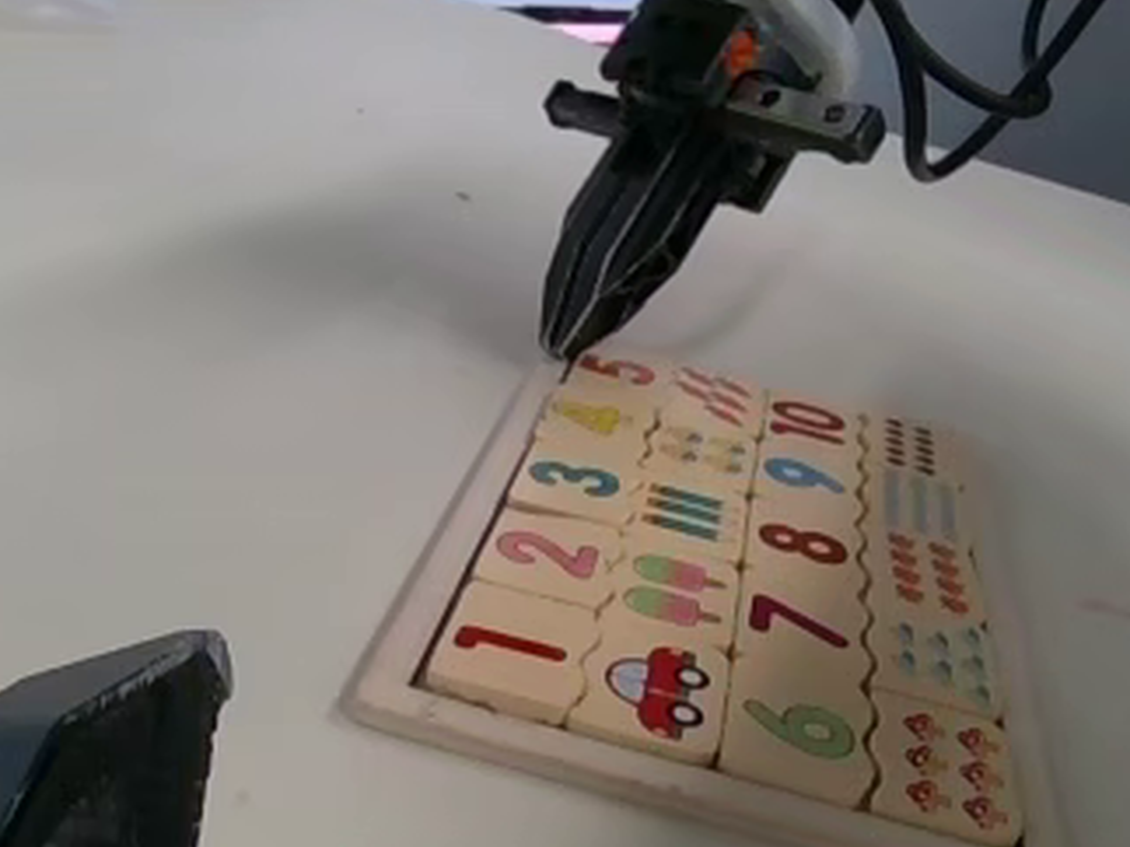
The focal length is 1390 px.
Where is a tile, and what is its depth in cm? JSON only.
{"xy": [512, 649], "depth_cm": 25.7}
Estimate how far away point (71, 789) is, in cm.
7.2
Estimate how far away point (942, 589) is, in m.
0.32
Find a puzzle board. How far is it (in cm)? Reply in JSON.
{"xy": [708, 596], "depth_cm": 29.3}
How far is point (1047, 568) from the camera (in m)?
0.35
